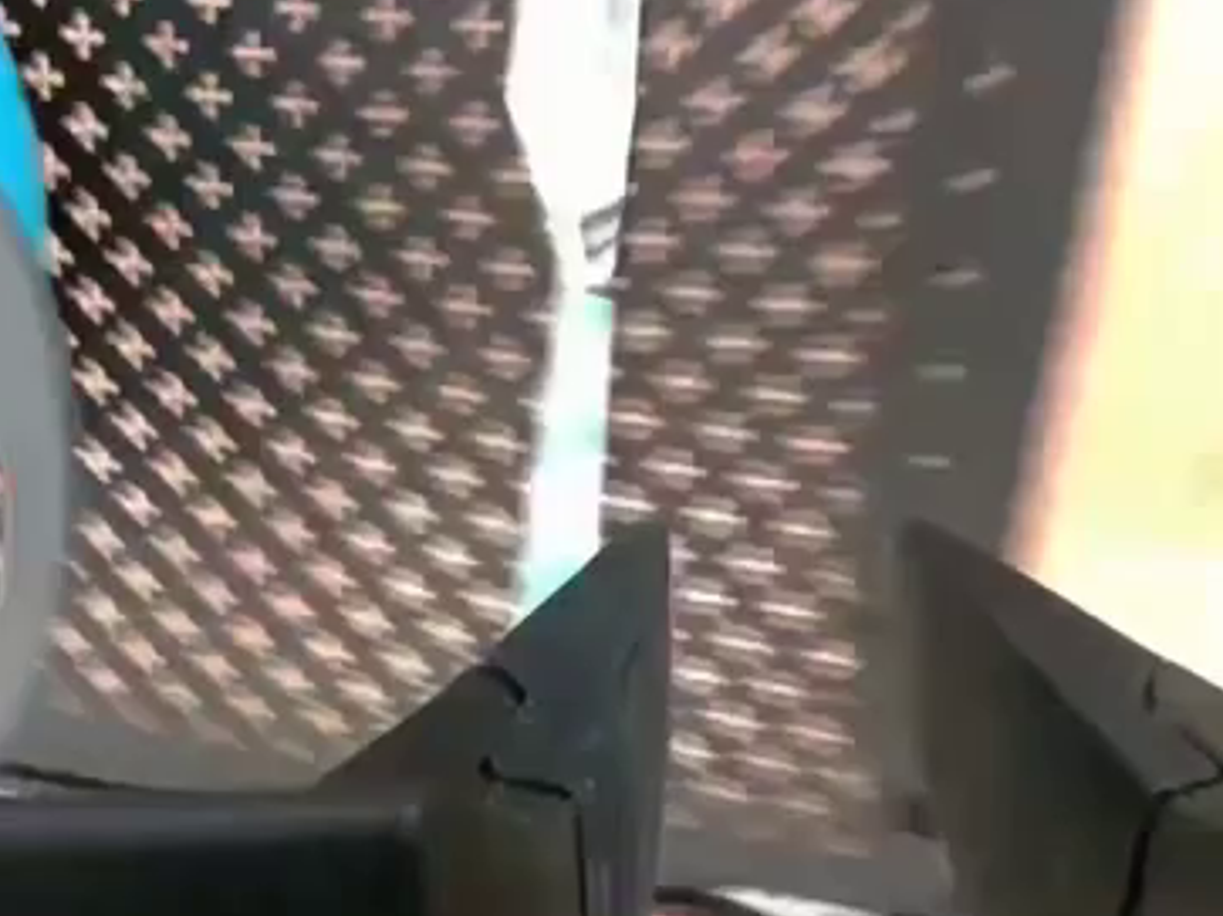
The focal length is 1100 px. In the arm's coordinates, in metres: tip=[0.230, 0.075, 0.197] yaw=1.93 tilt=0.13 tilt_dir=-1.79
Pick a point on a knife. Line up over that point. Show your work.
Knife: at (572, 126)
Going straight down, the gripper lands at: (787, 361)
Offset right in the picture: about -0.035 m
Offset up in the picture: about 0.038 m
Picture right, in the arm's axes = (cos(yaw), sin(yaw)) = (cos(1.93), sin(1.93)) = (-0.352, 0.936)
Picture up, in the arm's axes = (-sin(yaw), cos(yaw)) = (-0.936, -0.352)
Move = offset right * picture right + offset up * picture up = -0.035 * (-0.352, 0.936) + 0.038 * (-0.936, -0.352) = (-0.023, -0.046) m
Goal = tip + move = (0.230, 0.075) + (-0.023, -0.046) = (0.207, 0.029) m
Length of the move = sqrt((-0.023)^2 + (-0.046)^2) = 0.051 m
Already lined up (within 0.02 m)? 0.051 >= 0.02, so no
